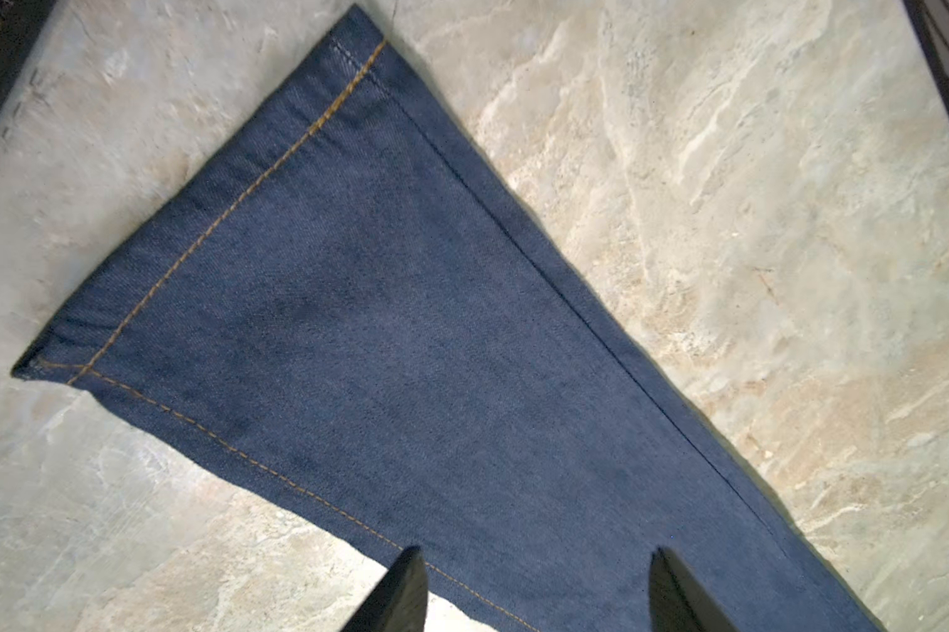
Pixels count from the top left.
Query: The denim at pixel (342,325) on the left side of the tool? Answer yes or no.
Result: Yes
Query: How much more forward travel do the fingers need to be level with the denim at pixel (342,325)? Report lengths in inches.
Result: 3.7
